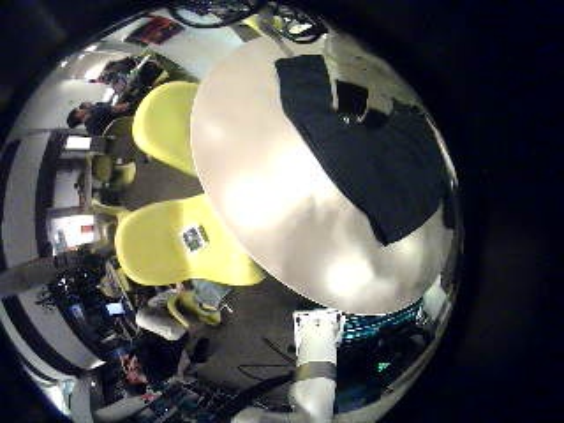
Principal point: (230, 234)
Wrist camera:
The distance from the camera to the round pale table at (291, 230) is 221 millimeters.
Judging by eye, the surface at (291, 230) is 221 millimeters from the camera.
Along the camera's viewing axis, the surface at (333, 157) is 159 millimeters out.
Taking depth into account, the surface at (133, 247) and the round pale table at (291, 230) are 702 millimeters apart.
The surface at (342, 289) sits 184 millimeters from the camera.
Seen from the camera, the surface at (133, 247) lies at a depth of 577 millimeters.
In camera coordinates, the surface at (177, 326) has a depth of 1001 millimeters.
The surface at (159, 168) is at a depth of 1620 millimeters.
